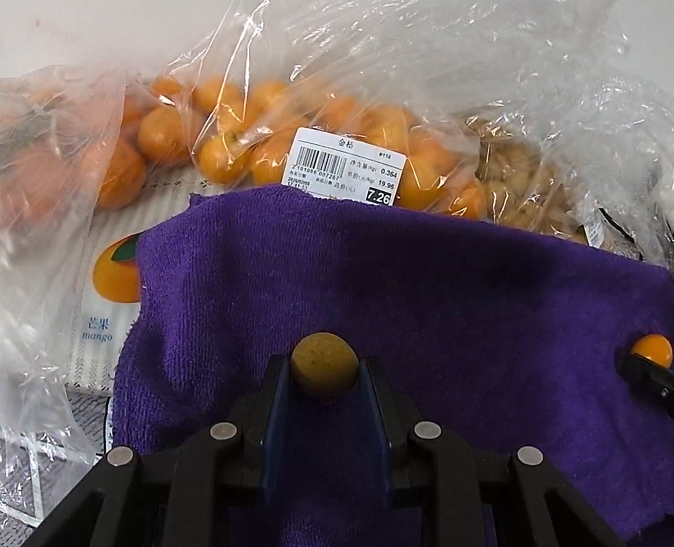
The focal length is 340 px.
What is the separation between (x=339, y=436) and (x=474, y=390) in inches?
2.53

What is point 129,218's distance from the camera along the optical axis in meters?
0.160

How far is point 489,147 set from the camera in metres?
0.195

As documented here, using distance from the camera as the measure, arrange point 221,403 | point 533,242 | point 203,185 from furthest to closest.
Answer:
point 203,185 > point 533,242 > point 221,403

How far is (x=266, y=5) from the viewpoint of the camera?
0.134 m

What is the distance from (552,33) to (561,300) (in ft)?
0.608

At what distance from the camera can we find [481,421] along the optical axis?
133 mm

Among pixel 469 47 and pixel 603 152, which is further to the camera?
pixel 603 152

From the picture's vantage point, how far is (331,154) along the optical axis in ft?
0.529

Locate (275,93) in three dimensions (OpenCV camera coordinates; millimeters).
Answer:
(-31, -93, 159)

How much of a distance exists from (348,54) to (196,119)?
9.1 centimetres

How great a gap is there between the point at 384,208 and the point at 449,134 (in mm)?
86

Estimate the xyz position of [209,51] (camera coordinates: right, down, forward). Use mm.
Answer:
(-68, -121, 148)

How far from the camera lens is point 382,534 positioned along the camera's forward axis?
103 mm

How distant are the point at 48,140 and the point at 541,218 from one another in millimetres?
268

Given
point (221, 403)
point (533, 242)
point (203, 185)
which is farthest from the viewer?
point (203, 185)

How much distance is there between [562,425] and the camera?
0.451ft

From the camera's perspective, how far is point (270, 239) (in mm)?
129

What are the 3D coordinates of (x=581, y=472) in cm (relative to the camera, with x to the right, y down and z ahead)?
(13.2, 10.5, 12.5)

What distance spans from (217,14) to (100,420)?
0.221m

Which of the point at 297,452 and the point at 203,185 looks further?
the point at 203,185

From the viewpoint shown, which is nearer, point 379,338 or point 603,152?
point 379,338

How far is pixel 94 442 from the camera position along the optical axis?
0.319 ft
